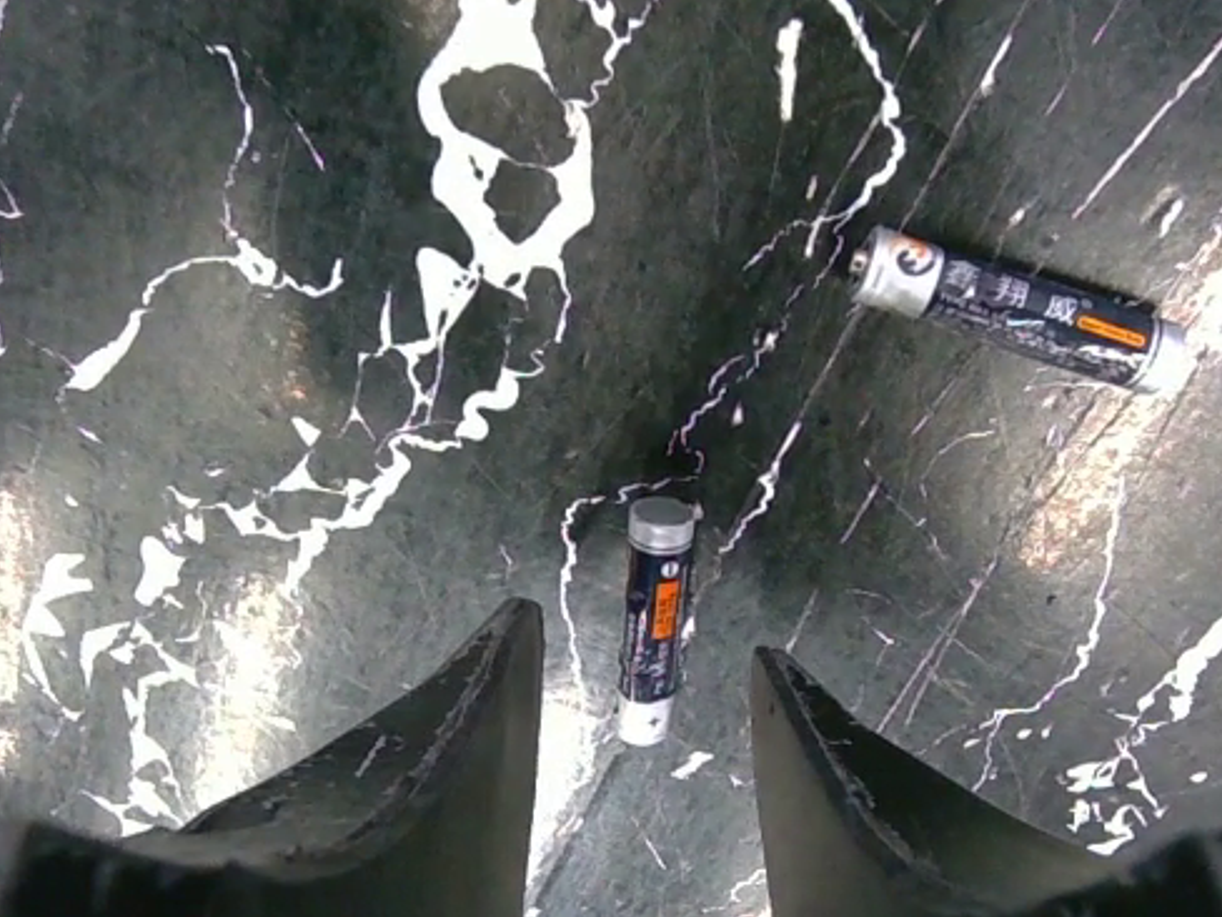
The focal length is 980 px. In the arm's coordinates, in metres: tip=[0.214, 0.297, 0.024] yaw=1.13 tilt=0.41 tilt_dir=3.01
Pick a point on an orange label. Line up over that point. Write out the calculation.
Orange label: pixel (1088, 324)
Spot straight below the gripper: (650, 653)
Gap right in the picture ≈ 0.056 m
Gap up in the picture ≈ 0.054 m
Picture right, in the arm's axes = (cos(yaw), sin(yaw)) = (cos(1.13), sin(1.13)) = (0.427, 0.904)
Picture up, in the arm's axes = (-sin(yaw), cos(yaw)) = (-0.904, 0.427)
Move = gap right × picture right + gap up × picture up = 0.056 × (0.427, 0.904) + 0.054 × (-0.904, 0.427) = (-0.025, 0.074) m
Target = tip + move = (0.214, 0.297) + (-0.025, 0.074) = (0.189, 0.371) m
Distance to move = √((-0.025)² + 0.074²) = 0.078 m
Lined up before the move (within 0.02 m)? 0.078 ≥ 0.02, so no
